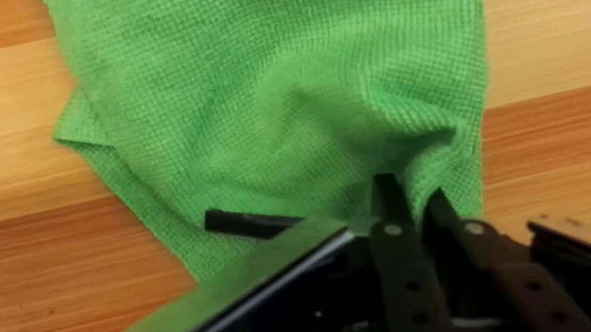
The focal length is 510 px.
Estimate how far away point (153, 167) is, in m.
0.172
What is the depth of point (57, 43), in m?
0.179
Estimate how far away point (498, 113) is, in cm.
19.8
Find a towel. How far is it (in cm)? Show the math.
Location: (217, 43)
Edges: (73, 93), (486, 93)
Apparent span = 486 − 73 = 413 px
Physical span ≈ 14.2 cm
Depth = focal length × physical span ÷ apparent span = 510 × 14.2 ÷ 413 = 17.5 cm
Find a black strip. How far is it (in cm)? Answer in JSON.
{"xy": [248, 224], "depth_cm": 17.3}
